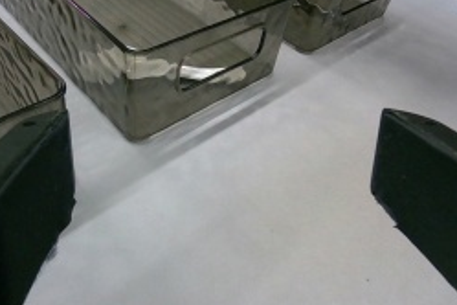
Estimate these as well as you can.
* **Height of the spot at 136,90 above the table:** 4.8 centimetres
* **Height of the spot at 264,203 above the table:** 0.0 centimetres
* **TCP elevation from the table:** 12.7 centimetres
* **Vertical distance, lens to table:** 20.7 centimetres
